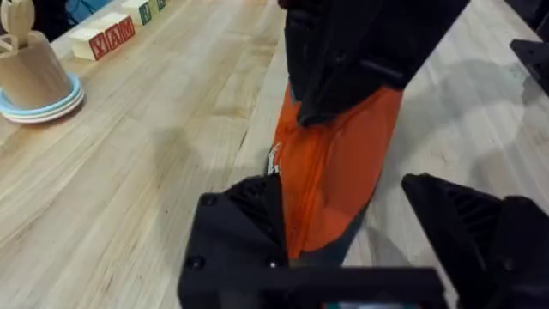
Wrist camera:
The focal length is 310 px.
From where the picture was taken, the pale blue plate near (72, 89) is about 0.34 metres away.
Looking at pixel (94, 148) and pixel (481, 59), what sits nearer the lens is pixel (94, 148).
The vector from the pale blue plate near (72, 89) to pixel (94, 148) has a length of 0.08 metres.
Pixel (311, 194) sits 0.20 metres from the camera.
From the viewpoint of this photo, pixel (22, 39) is 0.28 metres away.
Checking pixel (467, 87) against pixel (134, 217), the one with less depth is pixel (134, 217).
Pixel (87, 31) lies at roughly 0.41 metres from the camera.
